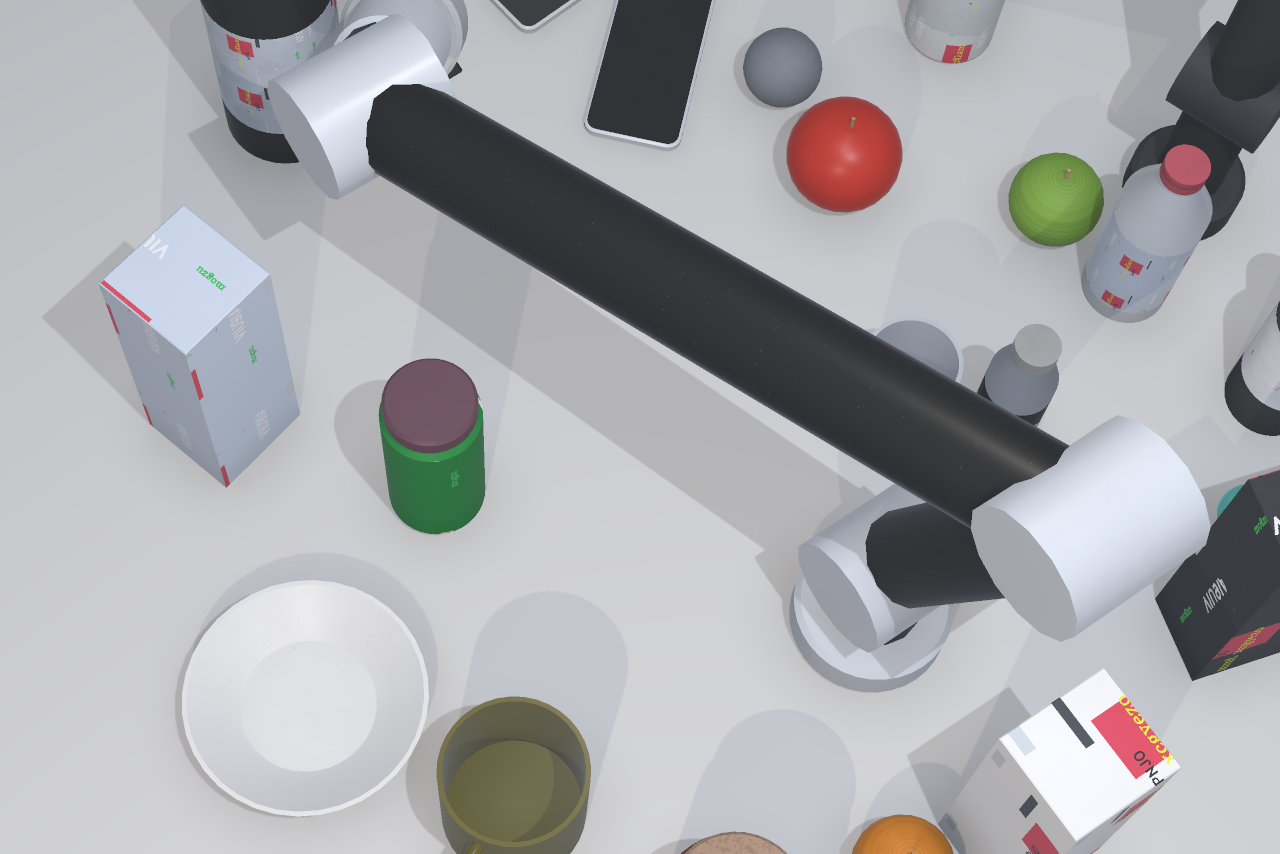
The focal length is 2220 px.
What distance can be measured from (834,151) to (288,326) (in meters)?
0.39

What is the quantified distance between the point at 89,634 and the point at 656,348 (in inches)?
16.67

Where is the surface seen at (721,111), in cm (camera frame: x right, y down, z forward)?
(5.9, -22.9, 161.3)

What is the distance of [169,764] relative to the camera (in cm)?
139.6

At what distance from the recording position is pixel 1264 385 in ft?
4.85

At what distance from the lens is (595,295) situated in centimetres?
121.4

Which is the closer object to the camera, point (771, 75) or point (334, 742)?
point (334, 742)

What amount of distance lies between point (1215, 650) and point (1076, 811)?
237mm

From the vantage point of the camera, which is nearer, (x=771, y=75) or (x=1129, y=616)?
(x=1129, y=616)

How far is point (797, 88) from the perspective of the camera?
1577 mm

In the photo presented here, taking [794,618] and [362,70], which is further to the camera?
[794,618]

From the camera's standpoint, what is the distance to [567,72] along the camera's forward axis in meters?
1.62

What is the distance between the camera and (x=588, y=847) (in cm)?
138.8

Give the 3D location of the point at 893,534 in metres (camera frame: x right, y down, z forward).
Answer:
(0.146, 0.062, 1.282)

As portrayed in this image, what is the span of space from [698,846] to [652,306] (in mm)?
324

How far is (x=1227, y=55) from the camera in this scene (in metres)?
1.42

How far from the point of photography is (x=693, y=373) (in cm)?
152.6
